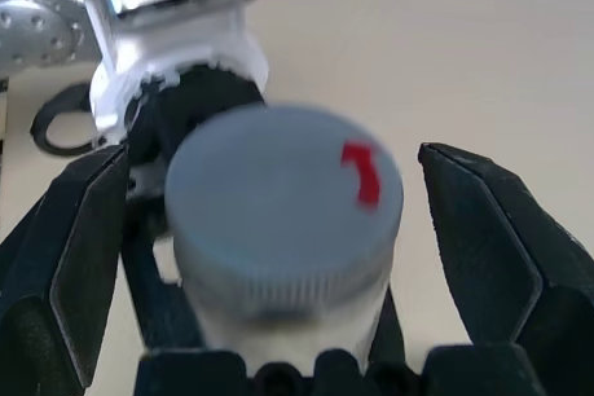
[INFO] required jaw opening for the round grey cap (metres): 0.048
[INFO] the round grey cap camera distance (metres): 0.106
